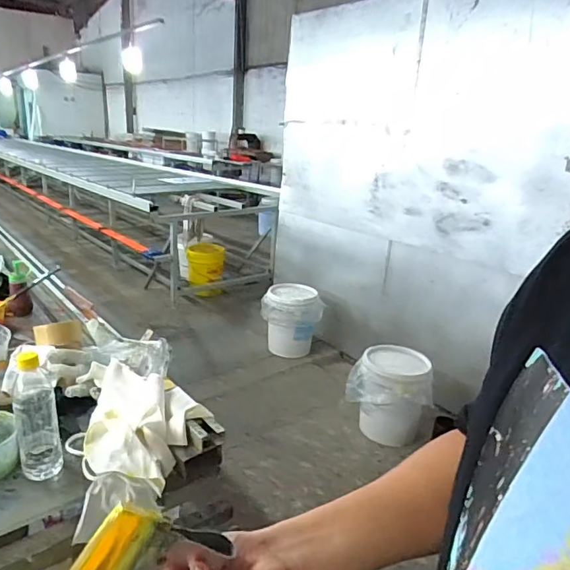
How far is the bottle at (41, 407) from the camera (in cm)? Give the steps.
Endpoints: (27, 349), (44, 480)
Actual size ≈ 20.9 cm
Size in the image = √((44 − 27)² + (480 − 349)²) = 132 px
Focal length ≈ 480 px
Distance = focal length × actual size / size in the image = 480 × 20.9 / 132 = 76.0 cm
